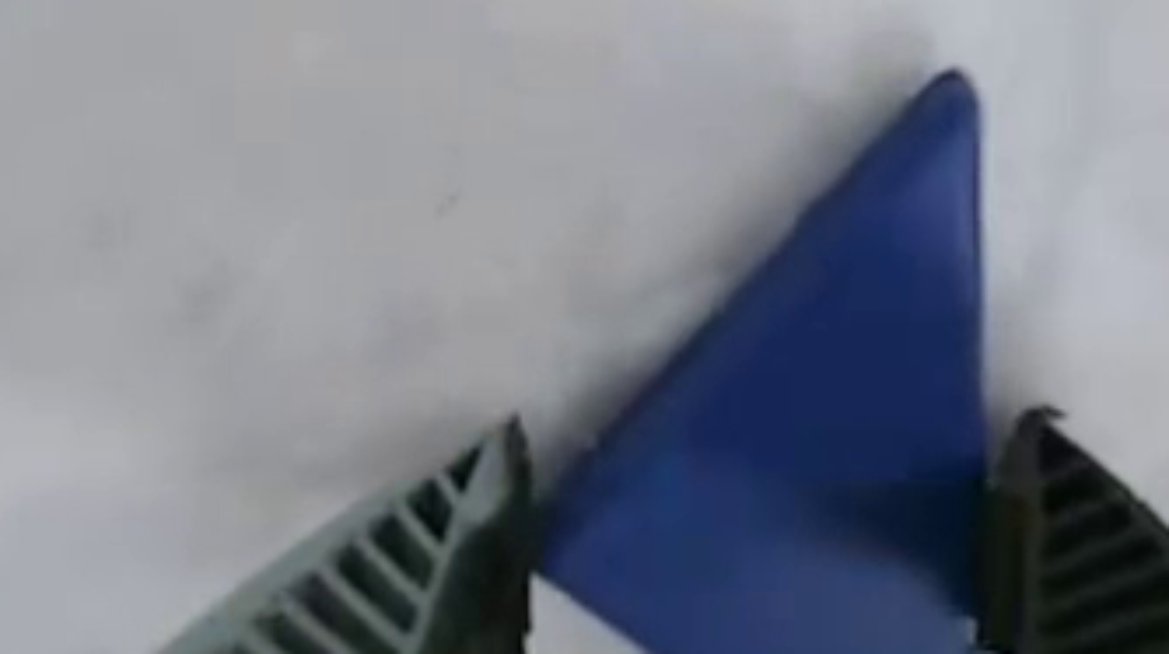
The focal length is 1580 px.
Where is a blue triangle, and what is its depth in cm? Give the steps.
Pixel: (771, 522)
Edges: (565, 477), (981, 477)
Apparent span = 981 - 565 = 416 px
Physical span ≈ 3.0 cm
Depth = focal length · physical span / apparent span = 1580 · 3.0 / 416 = 11.4 cm
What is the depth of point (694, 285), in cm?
11.3
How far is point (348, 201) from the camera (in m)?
0.110
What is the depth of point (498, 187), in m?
0.110
